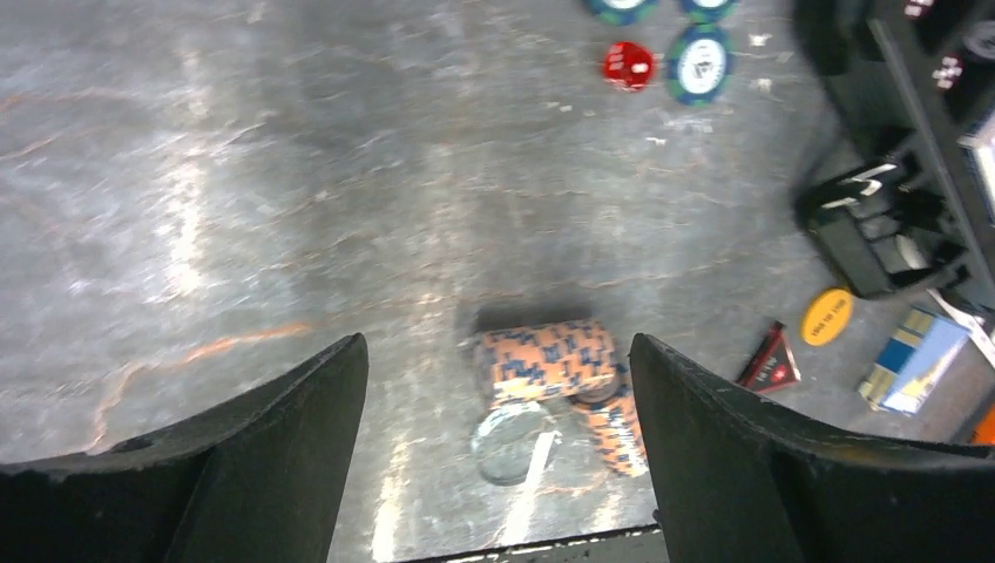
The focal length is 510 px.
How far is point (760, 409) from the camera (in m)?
0.09
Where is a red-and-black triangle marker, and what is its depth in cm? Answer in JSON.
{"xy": [769, 374], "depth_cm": 37.7}
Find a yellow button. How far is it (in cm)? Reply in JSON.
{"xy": [831, 310], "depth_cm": 38.2}
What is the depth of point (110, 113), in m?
0.18
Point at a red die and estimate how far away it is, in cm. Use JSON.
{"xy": [627, 69], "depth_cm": 23.5}
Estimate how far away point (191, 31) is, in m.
0.18
